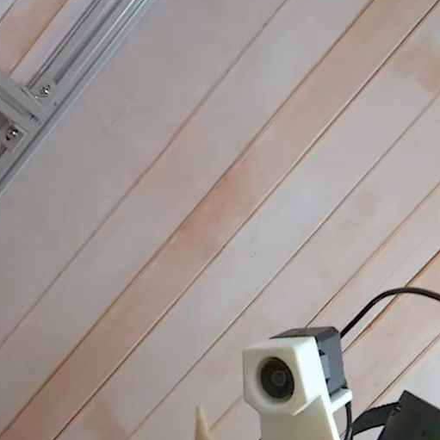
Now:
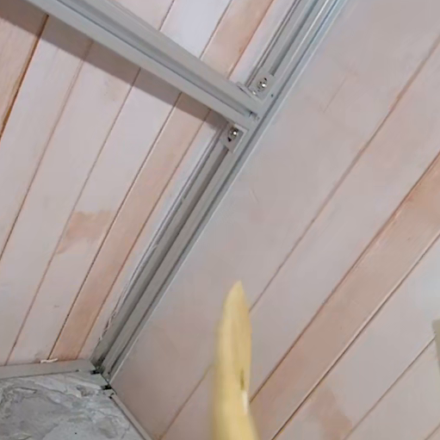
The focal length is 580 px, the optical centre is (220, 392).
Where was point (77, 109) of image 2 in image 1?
out of view
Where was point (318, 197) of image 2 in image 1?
[98, 212]
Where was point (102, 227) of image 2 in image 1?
out of view
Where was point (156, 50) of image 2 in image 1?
out of view
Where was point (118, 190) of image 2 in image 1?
out of view
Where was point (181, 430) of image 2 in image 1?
out of view
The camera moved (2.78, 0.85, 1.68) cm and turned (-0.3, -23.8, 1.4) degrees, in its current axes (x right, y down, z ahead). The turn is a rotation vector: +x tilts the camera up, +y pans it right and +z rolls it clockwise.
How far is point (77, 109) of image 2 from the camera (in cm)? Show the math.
In image 1: out of view, so can't triangulate
Depth by eye ≈ 56.1 cm
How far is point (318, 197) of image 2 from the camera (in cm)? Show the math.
In image 1: (98, 212)
Lens distortion: small, but non-square pixels can throw off triangulation
Depth by eye ≈ 68.8 cm
